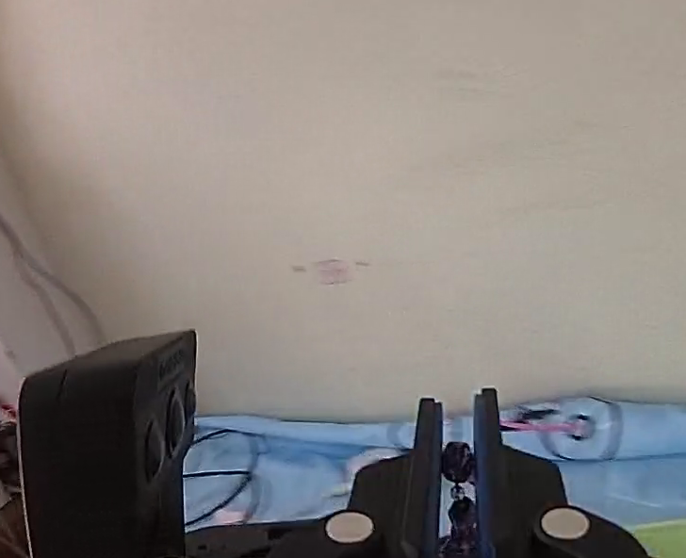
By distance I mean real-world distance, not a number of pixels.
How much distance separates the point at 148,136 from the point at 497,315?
41.6cm

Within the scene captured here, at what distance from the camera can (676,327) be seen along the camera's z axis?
1.275ft

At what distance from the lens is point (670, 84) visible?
12.42 inches

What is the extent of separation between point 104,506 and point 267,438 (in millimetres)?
617

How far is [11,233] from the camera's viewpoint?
82.4cm

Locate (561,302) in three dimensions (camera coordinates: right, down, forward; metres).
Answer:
(0.172, 0.019, 0.435)

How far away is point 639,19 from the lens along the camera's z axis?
0.307m

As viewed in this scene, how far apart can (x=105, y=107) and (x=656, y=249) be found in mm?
599

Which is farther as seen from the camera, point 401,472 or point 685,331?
point 685,331

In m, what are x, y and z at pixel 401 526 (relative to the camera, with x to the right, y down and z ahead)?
(0.008, 0.038, 0.083)

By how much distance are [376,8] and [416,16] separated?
0.034 m

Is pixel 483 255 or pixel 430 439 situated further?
pixel 483 255

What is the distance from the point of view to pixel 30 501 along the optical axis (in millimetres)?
107

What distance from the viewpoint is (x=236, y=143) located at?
0.541 m

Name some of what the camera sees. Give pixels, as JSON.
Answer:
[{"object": "beads", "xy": [455, 466]}]

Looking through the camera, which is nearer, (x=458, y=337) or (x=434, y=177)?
(x=434, y=177)

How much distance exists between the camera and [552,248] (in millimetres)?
418

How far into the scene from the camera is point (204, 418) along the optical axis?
804 mm
